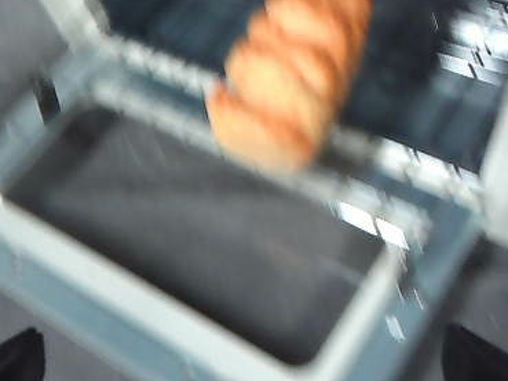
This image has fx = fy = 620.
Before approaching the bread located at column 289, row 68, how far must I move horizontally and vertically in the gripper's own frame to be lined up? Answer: It's 21 mm right and 25 mm up in the gripper's frame.
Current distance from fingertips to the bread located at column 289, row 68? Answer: Something like 185 mm.
